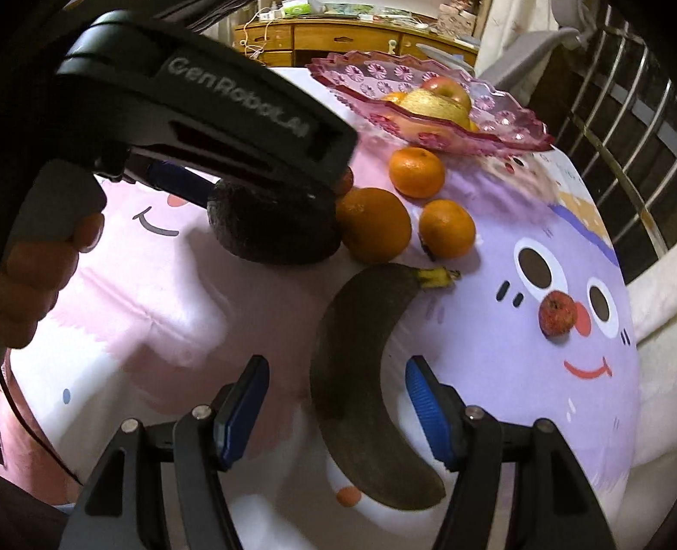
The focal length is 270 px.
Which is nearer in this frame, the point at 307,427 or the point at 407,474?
the point at 407,474

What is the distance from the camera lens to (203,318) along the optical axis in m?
0.144

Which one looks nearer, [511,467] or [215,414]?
[215,414]

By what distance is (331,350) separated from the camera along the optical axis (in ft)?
0.373

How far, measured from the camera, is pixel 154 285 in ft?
0.501

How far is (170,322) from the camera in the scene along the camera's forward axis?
0.140m

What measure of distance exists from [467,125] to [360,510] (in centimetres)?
30.1

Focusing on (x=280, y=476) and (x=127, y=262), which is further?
(x=127, y=262)

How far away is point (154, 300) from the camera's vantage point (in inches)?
5.79

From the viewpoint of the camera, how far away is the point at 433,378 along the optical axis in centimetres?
8.9

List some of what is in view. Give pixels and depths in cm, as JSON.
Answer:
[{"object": "blackened banana", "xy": [358, 373], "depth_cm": 10.8}]

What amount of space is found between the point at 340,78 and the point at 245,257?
0.254 metres

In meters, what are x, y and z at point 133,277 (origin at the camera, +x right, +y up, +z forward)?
(-0.153, 0.001, 0.155)

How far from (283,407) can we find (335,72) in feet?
1.091

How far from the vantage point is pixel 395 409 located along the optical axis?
0.404 ft

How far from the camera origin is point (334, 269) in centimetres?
16.4

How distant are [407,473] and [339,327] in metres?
0.076

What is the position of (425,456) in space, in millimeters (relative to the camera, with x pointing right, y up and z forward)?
(46, -94, 109)
